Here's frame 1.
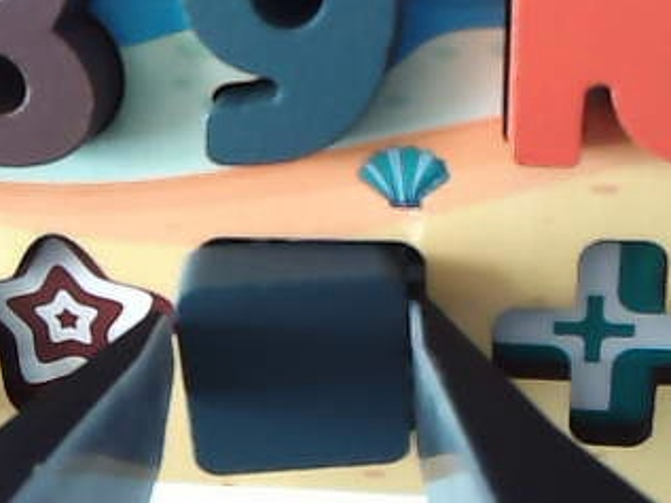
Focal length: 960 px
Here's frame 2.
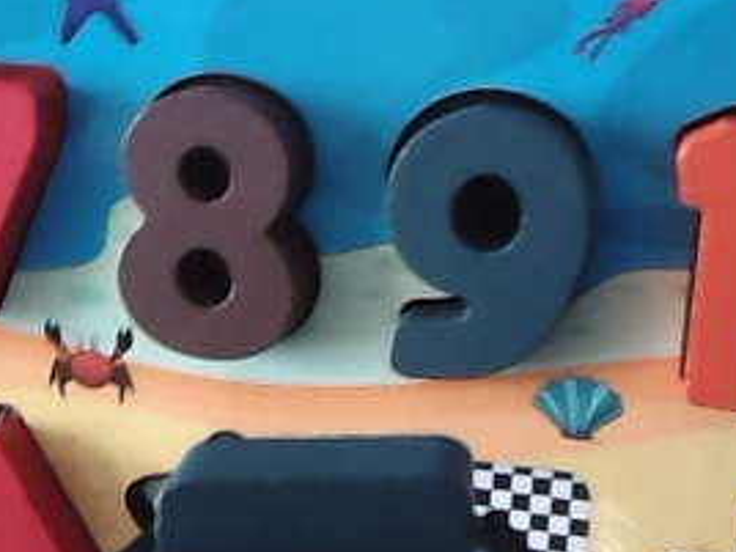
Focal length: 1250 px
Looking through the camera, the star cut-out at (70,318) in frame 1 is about 175 mm away.
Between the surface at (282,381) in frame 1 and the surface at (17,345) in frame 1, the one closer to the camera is the surface at (282,381) in frame 1.
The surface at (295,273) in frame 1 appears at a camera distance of 144 mm.
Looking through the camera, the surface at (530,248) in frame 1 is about 155 mm away.
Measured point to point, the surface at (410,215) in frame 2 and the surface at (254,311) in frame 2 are 31 mm apart.
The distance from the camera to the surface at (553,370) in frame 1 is 168 mm.
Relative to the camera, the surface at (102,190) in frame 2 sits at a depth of 212 mm.
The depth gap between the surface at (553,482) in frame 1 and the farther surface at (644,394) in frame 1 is 92 mm.
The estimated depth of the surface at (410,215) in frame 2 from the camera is 190 mm.
